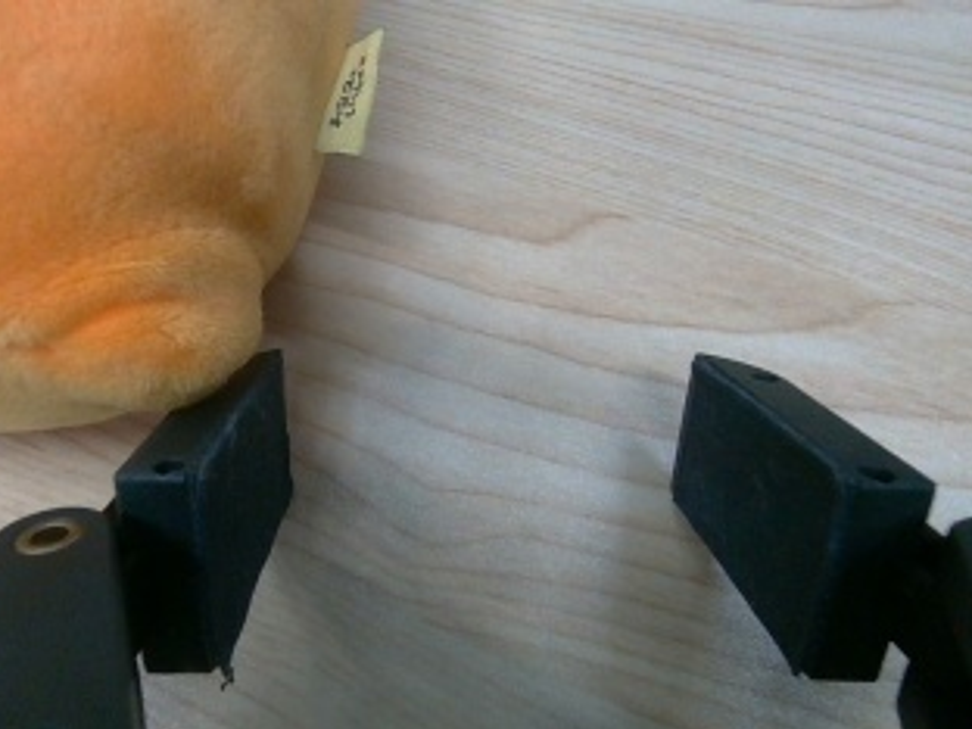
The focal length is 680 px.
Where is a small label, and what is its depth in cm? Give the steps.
Position in the image: (341, 138)
Edges: (339, 152), (362, 42)
Apparent span = sqrt((362 - 339)**2 + (152 - 42)**2) = 112 px
True span ~ 1.7 cm
Distance = focal length * true span / apparent span = 680 * 1.7 / 112 = 10.3 cm
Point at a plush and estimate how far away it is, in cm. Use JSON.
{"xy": [38, 163], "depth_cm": 6.4}
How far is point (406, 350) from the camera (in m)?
0.122
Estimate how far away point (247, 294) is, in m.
0.087
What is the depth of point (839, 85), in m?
0.155
